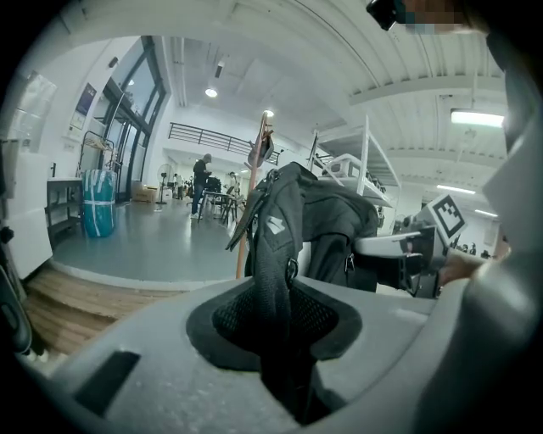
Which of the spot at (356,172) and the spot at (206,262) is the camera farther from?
Farther: the spot at (206,262)
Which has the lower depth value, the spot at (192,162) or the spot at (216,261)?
The spot at (216,261) is closer.
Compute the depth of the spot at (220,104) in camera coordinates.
It's roughly 4.71 m from the lens.
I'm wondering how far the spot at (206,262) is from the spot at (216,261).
Close to 0.13 m.
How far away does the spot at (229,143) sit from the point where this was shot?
Depth: 5.81 m.
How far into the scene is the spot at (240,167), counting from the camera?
I'd estimate 6.38 m.
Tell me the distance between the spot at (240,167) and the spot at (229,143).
I get 1.34 m.
